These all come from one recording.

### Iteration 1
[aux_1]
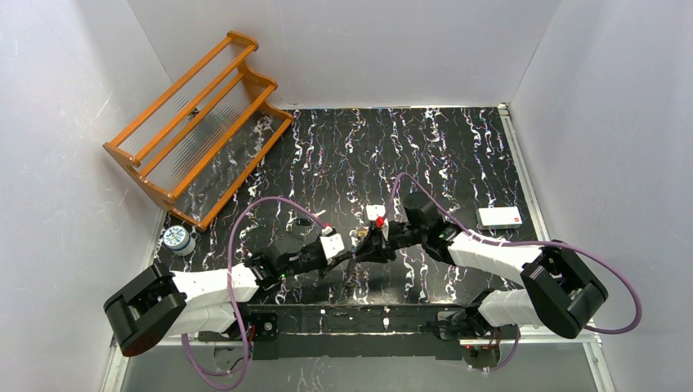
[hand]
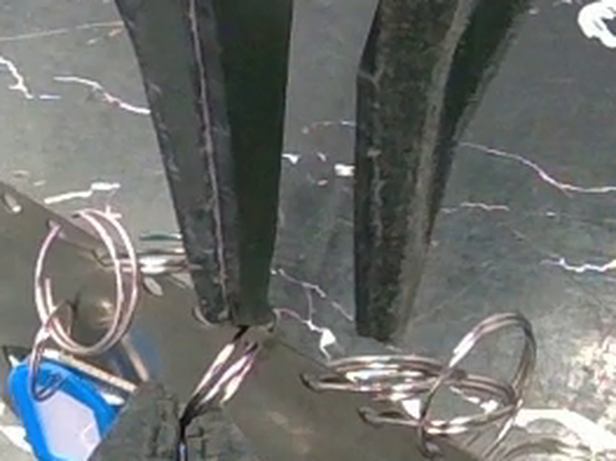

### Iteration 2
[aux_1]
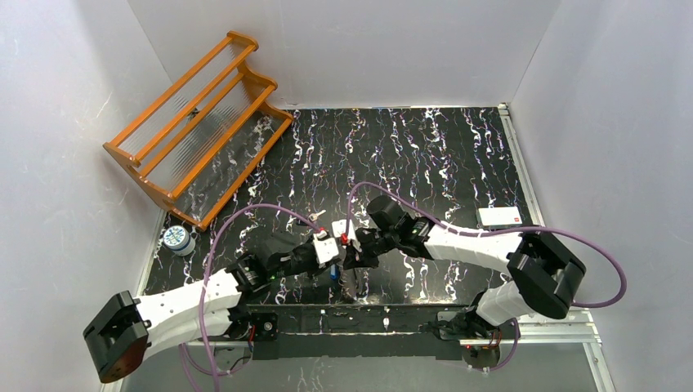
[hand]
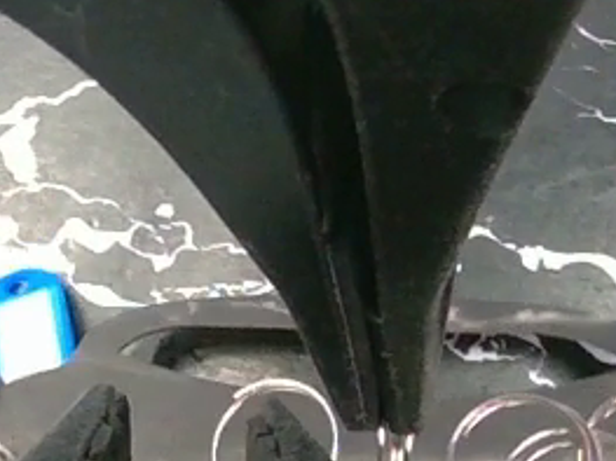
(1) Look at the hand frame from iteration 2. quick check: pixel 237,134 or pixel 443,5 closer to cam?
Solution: Pixel 443,5.
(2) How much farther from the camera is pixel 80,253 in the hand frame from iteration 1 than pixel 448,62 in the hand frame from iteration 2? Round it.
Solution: 10 centimetres.
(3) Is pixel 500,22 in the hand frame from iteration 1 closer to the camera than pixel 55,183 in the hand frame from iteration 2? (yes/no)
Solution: Yes.
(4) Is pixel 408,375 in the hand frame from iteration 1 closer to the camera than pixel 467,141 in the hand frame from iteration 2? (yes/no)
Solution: No.
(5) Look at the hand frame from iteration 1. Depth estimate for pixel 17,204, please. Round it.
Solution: 19 centimetres.
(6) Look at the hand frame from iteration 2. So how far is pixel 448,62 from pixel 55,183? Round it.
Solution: 19 centimetres.
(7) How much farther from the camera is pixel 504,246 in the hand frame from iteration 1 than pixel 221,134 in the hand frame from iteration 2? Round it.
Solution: 15 centimetres.
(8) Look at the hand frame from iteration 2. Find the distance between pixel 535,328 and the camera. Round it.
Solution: 23 centimetres.
